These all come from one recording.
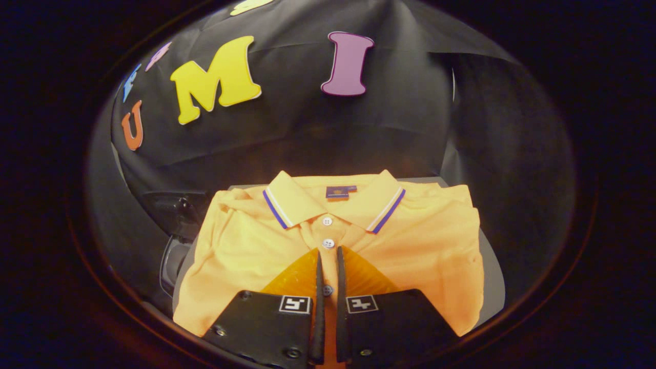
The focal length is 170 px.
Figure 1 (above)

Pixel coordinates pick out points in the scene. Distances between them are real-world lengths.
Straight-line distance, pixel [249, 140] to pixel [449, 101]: 71.4 cm.
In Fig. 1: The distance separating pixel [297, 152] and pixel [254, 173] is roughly 19.3 cm.
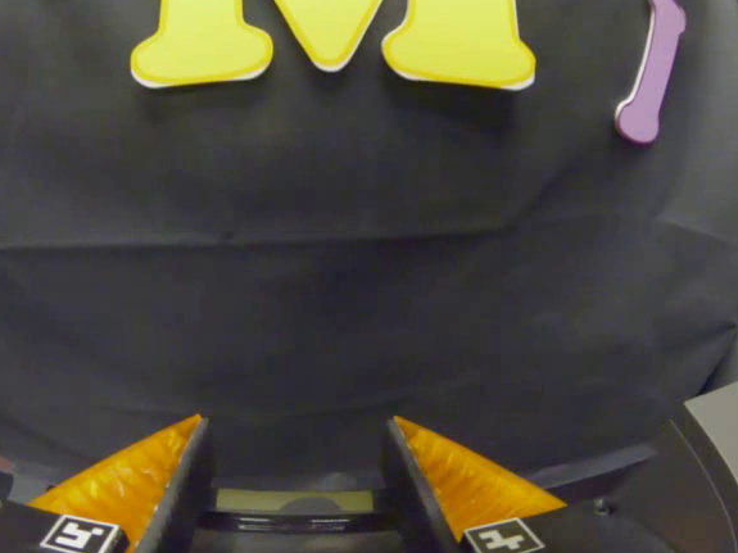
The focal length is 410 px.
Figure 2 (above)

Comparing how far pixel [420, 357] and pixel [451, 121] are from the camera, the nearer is pixel [451, 121].
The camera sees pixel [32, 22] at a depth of 19.8 cm.
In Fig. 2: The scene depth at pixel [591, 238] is 48.7 cm.
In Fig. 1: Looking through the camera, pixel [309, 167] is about 59.9 cm away.
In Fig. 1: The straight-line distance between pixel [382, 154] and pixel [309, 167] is 27.1 cm.
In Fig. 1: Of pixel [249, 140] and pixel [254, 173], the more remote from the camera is pixel [254, 173].
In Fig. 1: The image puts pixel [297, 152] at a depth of 55.9 cm.
